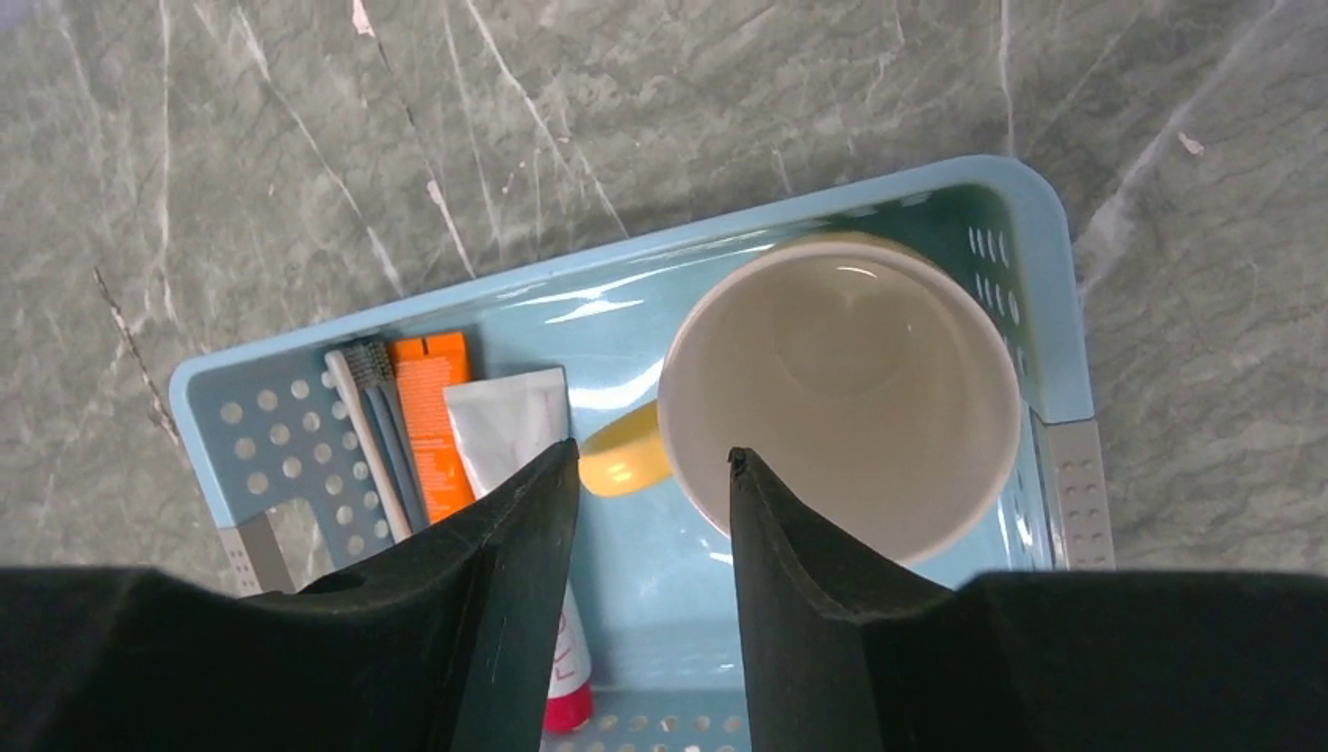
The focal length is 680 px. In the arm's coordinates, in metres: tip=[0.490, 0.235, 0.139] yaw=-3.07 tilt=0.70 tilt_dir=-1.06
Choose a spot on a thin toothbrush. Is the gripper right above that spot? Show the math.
Thin toothbrush: pixel (379, 481)
Going straight down, the gripper lands at: (688, 423)
Error right in the picture ≈ -0.171 m
Error up in the picture ≈ -0.067 m
Picture right, in the arm's axes = (cos(yaw), sin(yaw)) = (cos(-3.07), sin(-3.07)) = (-0.997, -0.072)
Picture up, in the arm's axes = (-sin(yaw), cos(yaw)) = (0.072, -0.997)
Move = error right × picture right + error up × picture up = -0.171 × (-0.997, -0.072) + (-0.067) × (0.072, -0.997) = (0.166, 0.079) m
Target = tip + move = (0.490, 0.235) + (0.166, 0.079) = (0.656, 0.314) m
Length of the move = √(0.166² + 0.079²) = 0.184 m
Lined up (within 0.02 m)? 0.184 ≥ 0.02, so no
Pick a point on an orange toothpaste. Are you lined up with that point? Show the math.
Orange toothpaste: pixel (431, 364)
Going straight down, the gripper lands at: (688, 423)
Error right in the picture ≈ -0.145 m
Error up in the picture ≈ -0.014 m (measured in the arm's xy plane; from this camera angle, the point appears above the landing spot)
Picture right, in the arm's axes = (cos(yaw), sin(yaw)) = (cos(-3.07), sin(-3.07)) = (-0.997, -0.072)
Picture up, in the arm's axes = (-sin(yaw), cos(yaw)) = (0.072, -0.997)
Move = error right × picture right + error up × picture up = -0.145 × (-0.997, -0.072) + (-0.014) × (0.072, -0.997) = (0.144, 0.024) m
Target = tip + move = (0.490, 0.235) + (0.144, 0.024) = (0.634, 0.259) m
Length of the move = √(0.144² + 0.024²) = 0.146 m
Lined up (within 0.02 m)? 0.146 ≥ 0.02, so no
